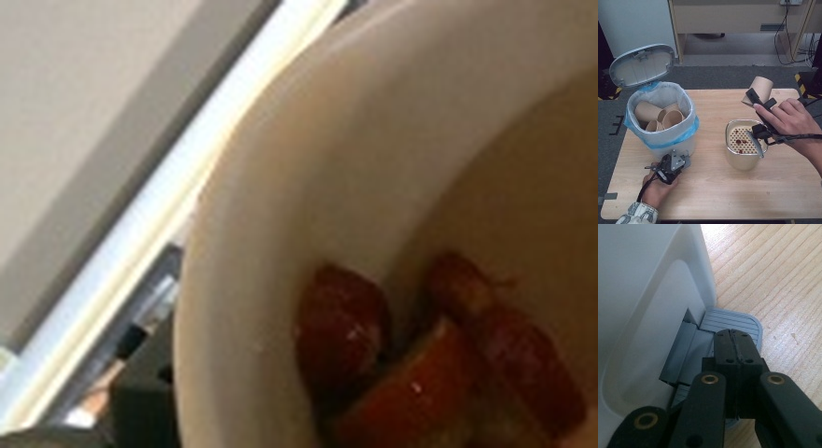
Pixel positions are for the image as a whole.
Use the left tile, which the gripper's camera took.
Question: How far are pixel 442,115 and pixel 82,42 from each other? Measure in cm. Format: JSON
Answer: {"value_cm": 141.6}

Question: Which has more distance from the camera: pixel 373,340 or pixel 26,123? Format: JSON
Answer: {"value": "pixel 26,123"}

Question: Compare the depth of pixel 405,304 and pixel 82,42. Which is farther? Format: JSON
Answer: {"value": "pixel 82,42"}

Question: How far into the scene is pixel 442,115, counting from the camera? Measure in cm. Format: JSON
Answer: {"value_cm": 9.9}

